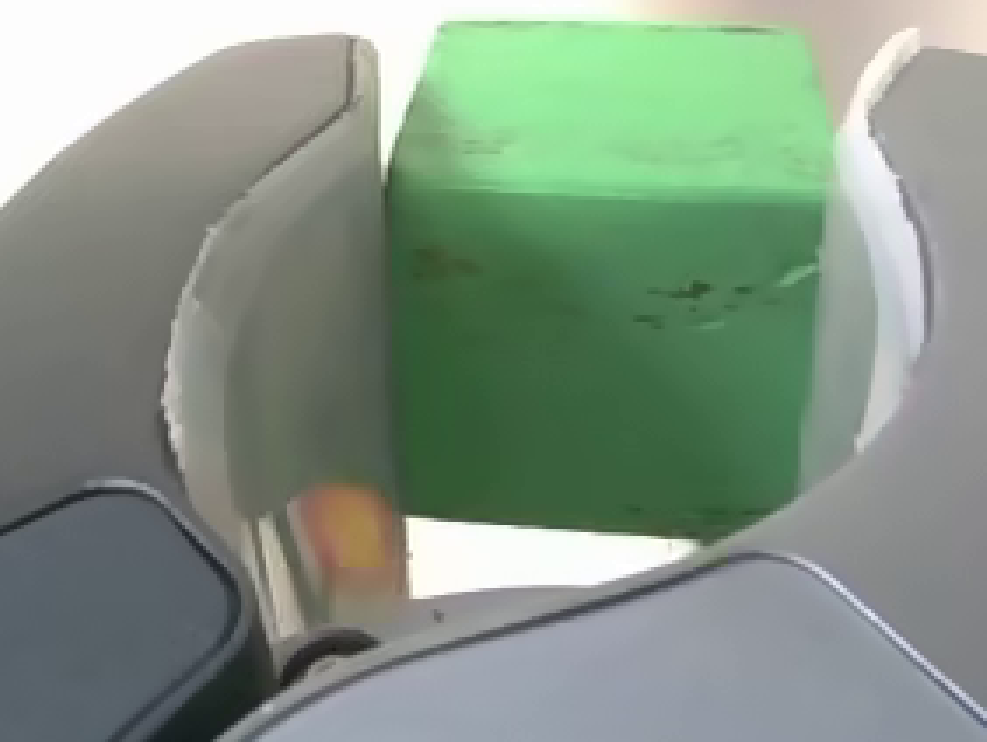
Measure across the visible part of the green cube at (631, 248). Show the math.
Actual size ≈ 5.0 cm
Edges: (631, 22), (631, 533)
Size in the image = 533 - 22 = 511 px
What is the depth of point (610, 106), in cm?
12.4
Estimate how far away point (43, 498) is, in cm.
7.4
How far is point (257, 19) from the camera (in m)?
0.28
